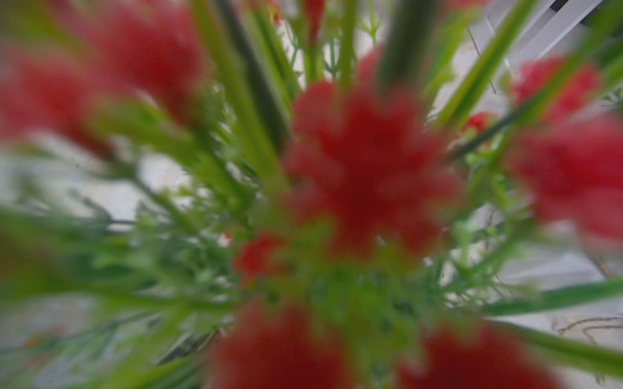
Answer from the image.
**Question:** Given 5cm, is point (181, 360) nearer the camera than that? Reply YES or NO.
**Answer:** NO

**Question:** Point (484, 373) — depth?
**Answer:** 6.5cm

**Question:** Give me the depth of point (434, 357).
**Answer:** 7.0cm

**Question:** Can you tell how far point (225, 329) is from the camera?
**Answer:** 9.2cm

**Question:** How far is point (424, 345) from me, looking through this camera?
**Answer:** 7.2cm

